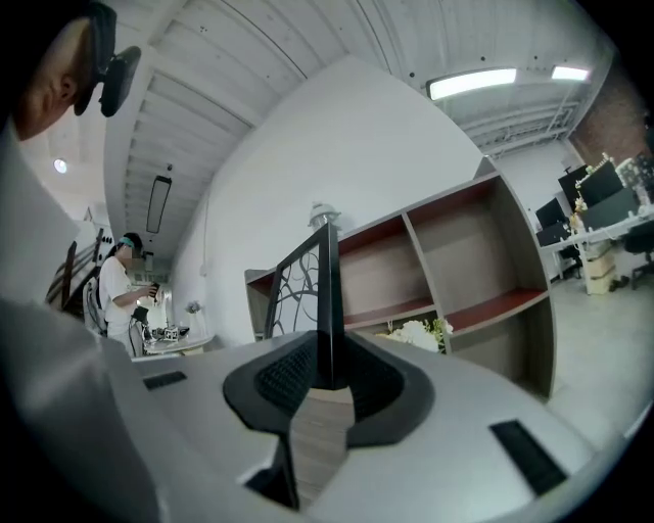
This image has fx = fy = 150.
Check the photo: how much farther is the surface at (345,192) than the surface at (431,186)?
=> 155 mm
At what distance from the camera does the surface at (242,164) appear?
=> 1125 mm
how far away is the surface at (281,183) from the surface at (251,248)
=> 408 mm
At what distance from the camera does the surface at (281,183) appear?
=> 780 mm
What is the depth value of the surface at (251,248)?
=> 843 mm
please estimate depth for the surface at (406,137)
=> 461 mm
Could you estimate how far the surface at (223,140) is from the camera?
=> 1273 mm
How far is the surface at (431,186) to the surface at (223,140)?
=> 2062 mm
